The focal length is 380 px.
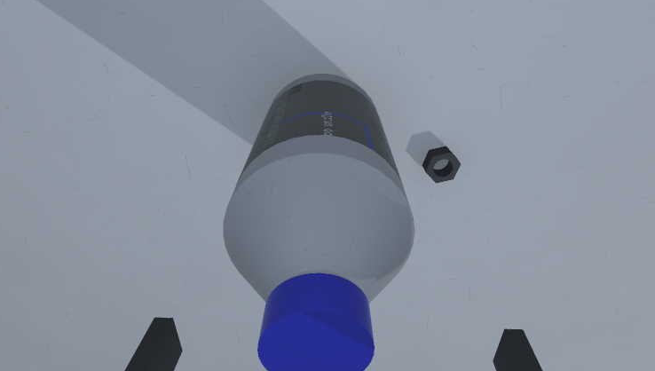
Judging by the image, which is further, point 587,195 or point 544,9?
point 587,195

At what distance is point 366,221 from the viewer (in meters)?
0.115

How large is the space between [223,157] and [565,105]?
0.212m

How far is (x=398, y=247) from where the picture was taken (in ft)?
0.414

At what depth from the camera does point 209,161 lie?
241mm

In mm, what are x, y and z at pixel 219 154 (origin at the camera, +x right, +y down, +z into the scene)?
(-67, -19, 238)

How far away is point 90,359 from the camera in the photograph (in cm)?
33.6

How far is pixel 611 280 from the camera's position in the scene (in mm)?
291

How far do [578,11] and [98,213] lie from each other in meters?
0.315

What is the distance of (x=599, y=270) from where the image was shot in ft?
0.939

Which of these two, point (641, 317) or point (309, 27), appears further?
point (641, 317)

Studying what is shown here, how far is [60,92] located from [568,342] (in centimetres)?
42.8

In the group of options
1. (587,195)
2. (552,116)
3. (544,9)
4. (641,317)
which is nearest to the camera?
(544,9)

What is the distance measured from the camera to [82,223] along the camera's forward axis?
264mm

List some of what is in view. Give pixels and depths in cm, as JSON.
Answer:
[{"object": "nut", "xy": [444, 171], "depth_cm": 23.9}, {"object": "bottle", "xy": [319, 229], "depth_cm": 11.0}]

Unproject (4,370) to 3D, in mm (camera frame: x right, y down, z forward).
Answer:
(-284, 163, 343)

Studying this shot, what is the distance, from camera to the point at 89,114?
226 mm

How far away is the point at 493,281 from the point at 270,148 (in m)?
0.236
